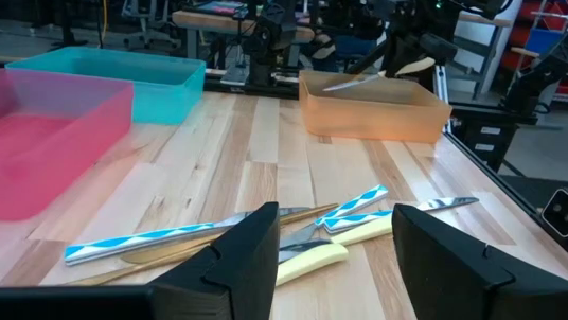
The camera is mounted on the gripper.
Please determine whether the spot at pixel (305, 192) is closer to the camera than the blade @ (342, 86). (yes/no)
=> yes
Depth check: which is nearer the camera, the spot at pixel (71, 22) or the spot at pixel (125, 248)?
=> the spot at pixel (125, 248)
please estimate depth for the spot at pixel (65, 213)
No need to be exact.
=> about 333mm
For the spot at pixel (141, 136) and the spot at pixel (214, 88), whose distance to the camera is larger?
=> the spot at pixel (214, 88)
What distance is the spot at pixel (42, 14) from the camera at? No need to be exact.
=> about 3876mm
